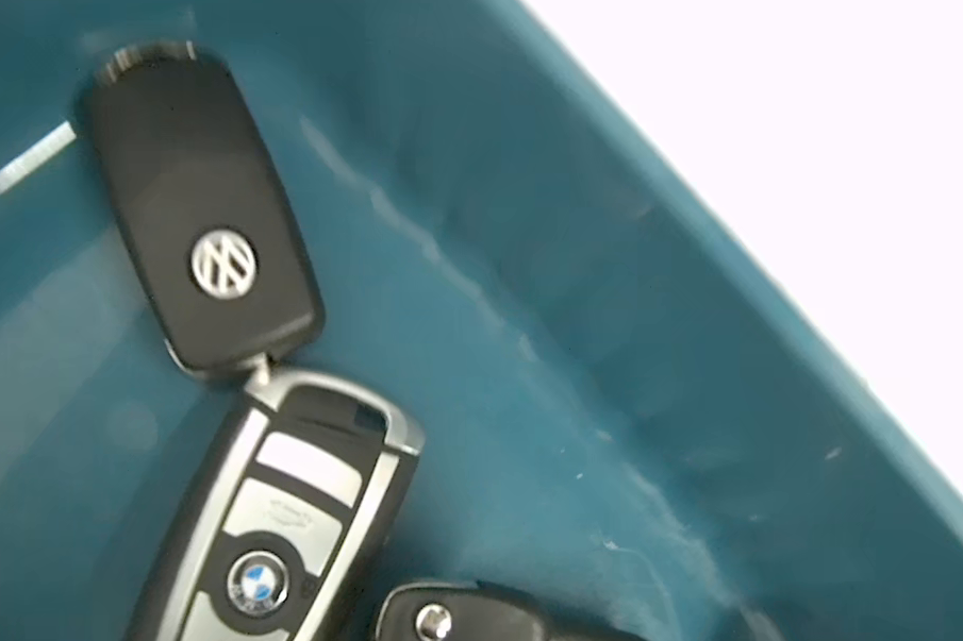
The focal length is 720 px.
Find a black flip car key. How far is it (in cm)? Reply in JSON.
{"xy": [203, 214], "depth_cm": 14.0}
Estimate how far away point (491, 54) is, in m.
0.122
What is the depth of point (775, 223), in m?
0.190
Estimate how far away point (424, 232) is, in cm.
16.4
